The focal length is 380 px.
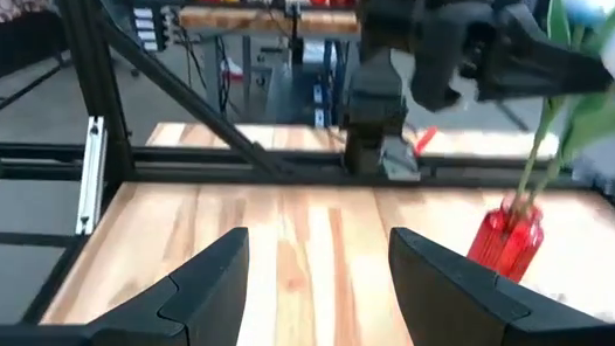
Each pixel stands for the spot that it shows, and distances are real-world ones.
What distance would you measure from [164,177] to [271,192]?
0.164 meters

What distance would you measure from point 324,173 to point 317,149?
97 millimetres

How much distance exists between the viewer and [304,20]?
4.716 ft

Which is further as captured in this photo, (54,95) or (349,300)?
(54,95)

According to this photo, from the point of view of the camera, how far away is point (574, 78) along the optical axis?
0.236 meters

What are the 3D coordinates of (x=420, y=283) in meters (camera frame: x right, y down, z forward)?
(0.026, 0.025, 0.088)

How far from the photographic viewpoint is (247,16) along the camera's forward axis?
1.404 m

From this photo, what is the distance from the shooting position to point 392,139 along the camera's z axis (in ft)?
1.949

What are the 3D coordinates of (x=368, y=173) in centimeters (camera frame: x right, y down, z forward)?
(9.1, 0.1, 57.8)

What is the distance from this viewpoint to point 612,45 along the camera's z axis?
0.700 ft

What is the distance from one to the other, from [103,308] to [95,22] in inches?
12.76

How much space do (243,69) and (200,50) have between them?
126.2cm

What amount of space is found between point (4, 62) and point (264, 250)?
147.54 inches

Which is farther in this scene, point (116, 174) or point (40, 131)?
point (40, 131)

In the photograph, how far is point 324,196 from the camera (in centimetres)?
56.0

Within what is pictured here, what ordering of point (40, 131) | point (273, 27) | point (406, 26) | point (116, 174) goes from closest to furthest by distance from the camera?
point (406, 26)
point (116, 174)
point (273, 27)
point (40, 131)

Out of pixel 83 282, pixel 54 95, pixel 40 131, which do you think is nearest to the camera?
pixel 83 282

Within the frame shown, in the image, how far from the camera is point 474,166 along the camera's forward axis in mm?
629

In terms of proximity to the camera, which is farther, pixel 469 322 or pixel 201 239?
pixel 201 239

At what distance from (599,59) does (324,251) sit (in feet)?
1.078

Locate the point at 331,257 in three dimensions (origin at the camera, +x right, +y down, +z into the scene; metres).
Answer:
(0.029, 0.103, 0.463)

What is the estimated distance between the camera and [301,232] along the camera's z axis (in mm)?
497

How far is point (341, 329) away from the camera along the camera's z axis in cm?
38.3
